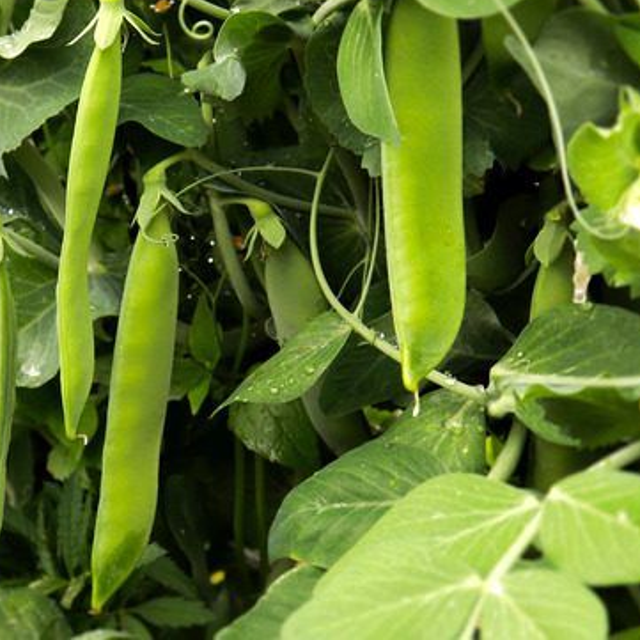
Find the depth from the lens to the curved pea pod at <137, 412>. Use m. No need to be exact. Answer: I'd say 0.25m.
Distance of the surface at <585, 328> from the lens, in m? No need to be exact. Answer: Its depth is about 0.22m.
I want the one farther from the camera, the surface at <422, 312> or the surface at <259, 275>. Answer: Looks like the surface at <259, 275>.
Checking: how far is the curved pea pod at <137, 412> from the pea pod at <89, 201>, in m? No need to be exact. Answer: approx 0.04m
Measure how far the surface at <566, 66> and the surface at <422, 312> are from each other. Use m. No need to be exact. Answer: Best guess: 0.04m.
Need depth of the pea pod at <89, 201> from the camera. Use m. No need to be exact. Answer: 0.24m.
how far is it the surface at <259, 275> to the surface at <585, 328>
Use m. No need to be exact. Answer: Just about 0.07m.
